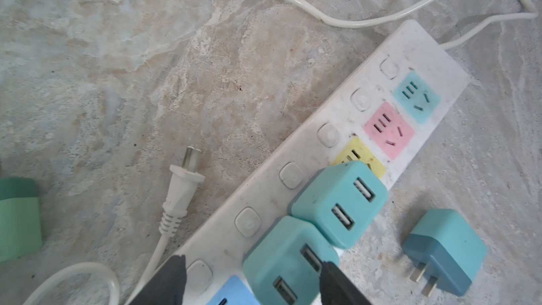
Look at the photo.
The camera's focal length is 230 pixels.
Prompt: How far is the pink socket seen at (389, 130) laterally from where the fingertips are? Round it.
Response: Probably 11 cm to the right.

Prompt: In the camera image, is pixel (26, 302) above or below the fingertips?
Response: In the camera image, pixel (26, 302) is below the fingertips.

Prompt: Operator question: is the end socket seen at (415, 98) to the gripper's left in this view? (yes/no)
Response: No.

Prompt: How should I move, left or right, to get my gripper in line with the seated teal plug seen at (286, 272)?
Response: For the seated teal plug seen at (286, 272), it's right.

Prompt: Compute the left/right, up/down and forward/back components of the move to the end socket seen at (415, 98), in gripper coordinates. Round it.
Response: In the tool frame, the offset from the fingertips to the end socket seen at (415, 98) is 13 cm to the right, 3 cm up and 12 cm forward.

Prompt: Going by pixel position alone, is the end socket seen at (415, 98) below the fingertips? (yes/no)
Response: No.

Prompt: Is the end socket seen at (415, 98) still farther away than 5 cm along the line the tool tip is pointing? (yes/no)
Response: Yes.

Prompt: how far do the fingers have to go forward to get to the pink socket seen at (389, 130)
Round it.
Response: The pink socket seen at (389, 130): 10 cm.

